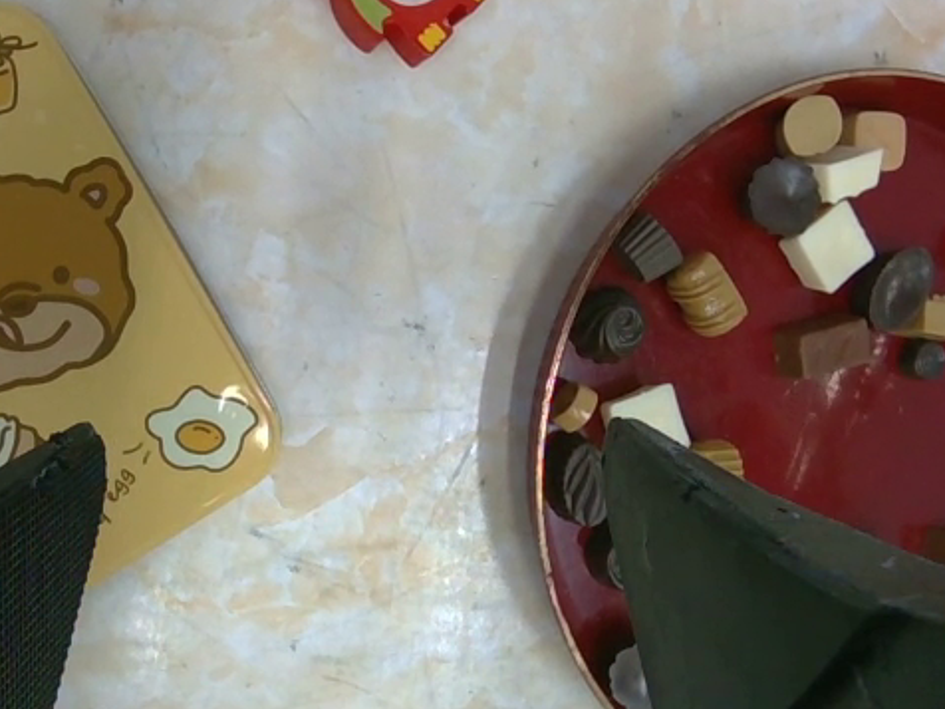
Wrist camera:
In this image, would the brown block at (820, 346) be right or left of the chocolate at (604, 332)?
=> right
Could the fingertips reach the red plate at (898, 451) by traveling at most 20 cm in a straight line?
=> no
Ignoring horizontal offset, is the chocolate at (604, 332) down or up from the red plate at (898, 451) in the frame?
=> up
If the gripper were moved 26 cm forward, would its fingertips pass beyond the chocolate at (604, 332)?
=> yes
